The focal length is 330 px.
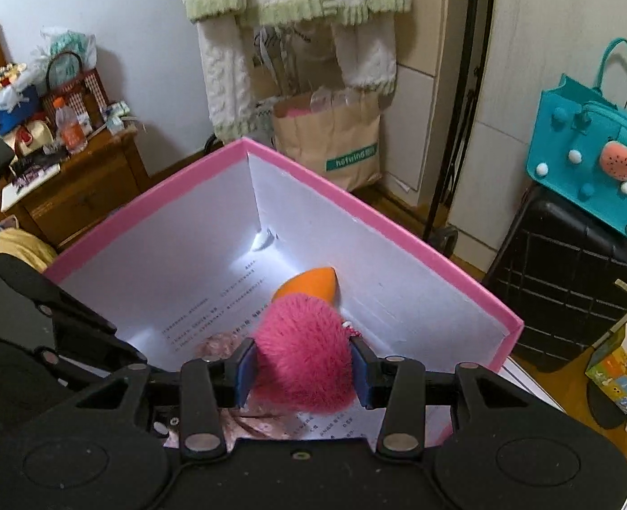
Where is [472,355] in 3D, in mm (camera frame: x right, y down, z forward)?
(86, 53, 160)

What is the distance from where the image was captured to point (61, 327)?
0.123 meters

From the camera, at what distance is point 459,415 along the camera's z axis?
0.071 meters

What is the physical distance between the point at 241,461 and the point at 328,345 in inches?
3.36

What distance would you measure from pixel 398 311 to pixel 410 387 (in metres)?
0.122

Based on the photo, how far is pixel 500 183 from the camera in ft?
2.631

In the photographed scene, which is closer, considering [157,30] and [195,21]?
[195,21]

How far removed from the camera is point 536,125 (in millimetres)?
486

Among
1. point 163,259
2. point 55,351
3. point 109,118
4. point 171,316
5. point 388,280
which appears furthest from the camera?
point 109,118

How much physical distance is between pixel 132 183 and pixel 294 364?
3.233ft

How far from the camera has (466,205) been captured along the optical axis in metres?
0.939

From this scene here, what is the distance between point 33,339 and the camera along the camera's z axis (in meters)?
0.094

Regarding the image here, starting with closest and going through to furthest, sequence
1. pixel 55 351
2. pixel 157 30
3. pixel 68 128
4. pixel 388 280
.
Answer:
1. pixel 55 351
2. pixel 388 280
3. pixel 68 128
4. pixel 157 30

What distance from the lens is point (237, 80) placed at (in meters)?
0.713

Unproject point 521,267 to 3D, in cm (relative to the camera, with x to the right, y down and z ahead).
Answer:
(46.9, 2.4, 64.9)

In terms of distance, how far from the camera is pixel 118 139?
0.786 metres

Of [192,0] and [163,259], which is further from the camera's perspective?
[192,0]

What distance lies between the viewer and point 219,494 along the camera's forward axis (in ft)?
0.137

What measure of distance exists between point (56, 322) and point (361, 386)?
0.137 metres

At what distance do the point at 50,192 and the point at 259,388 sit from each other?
0.969 m

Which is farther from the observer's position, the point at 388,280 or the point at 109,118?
the point at 109,118

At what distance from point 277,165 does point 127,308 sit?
0.494 feet

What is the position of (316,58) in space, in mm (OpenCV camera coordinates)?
(16, -706, 1056)
